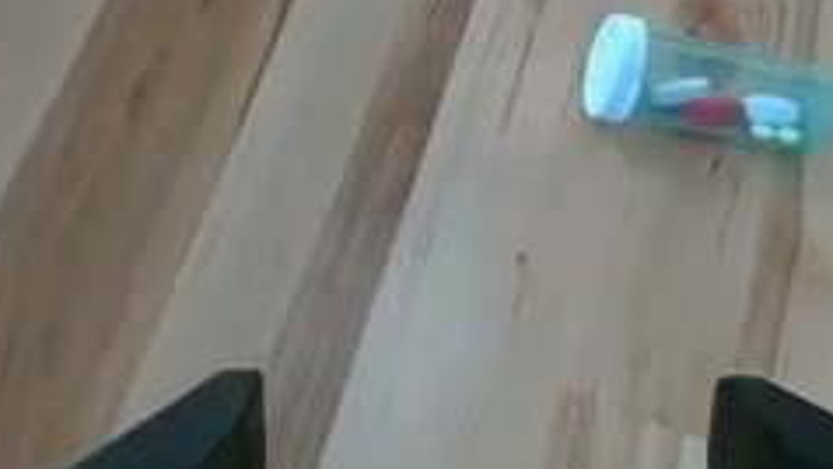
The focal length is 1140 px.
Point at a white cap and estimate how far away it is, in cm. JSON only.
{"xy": [621, 43], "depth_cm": 28.1}
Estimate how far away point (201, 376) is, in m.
0.250
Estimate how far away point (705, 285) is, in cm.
28.0
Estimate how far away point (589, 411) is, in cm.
26.2
